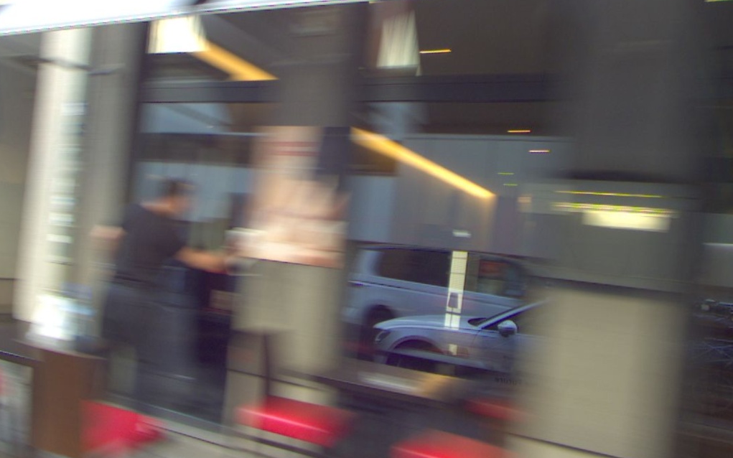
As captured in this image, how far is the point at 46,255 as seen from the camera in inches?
208

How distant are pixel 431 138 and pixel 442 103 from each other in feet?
18.4

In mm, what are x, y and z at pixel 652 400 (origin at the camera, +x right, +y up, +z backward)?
(1351, -795, -3578)

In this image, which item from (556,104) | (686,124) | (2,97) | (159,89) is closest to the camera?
(686,124)

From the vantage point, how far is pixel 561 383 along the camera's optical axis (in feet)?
12.2

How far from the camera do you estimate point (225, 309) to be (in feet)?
17.7

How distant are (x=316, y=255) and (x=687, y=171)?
2013mm

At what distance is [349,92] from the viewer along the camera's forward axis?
4397 mm

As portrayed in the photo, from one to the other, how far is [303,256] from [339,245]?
0.78 feet

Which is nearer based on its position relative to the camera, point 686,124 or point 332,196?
point 686,124

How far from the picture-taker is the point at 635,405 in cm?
360

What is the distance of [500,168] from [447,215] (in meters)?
2.34

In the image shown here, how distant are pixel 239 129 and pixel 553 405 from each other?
4.56 m

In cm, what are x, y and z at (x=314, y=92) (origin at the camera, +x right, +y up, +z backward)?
(-33, 81, -445)

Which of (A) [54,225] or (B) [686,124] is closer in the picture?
(B) [686,124]

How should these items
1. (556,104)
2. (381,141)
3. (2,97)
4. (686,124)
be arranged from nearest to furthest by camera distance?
(686,124) → (556,104) → (2,97) → (381,141)

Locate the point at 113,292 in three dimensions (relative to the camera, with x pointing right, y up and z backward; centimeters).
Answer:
(-164, -39, -439)

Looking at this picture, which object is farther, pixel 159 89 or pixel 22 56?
pixel 159 89

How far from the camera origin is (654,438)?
3614mm

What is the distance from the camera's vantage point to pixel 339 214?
14.4 feet

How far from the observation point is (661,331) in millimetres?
3580

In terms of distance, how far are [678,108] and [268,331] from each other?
99.2 inches

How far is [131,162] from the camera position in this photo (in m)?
5.15
